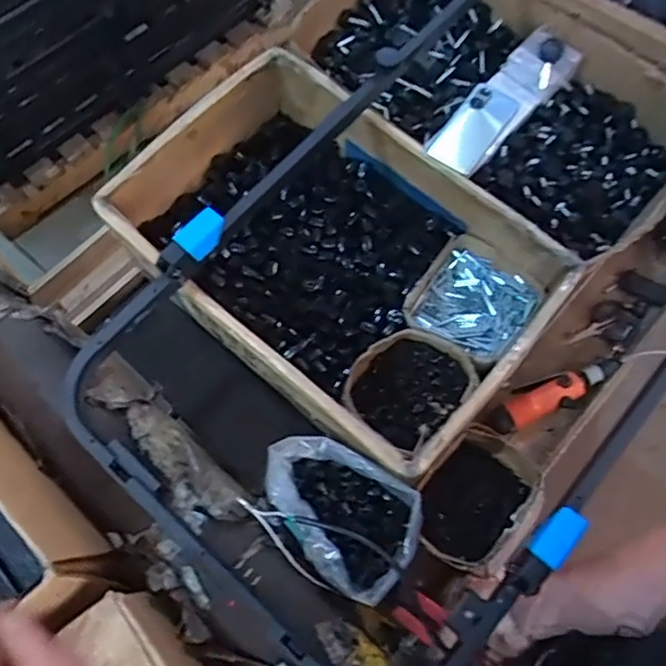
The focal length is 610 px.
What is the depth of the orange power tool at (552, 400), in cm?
87.1
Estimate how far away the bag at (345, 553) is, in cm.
65.5
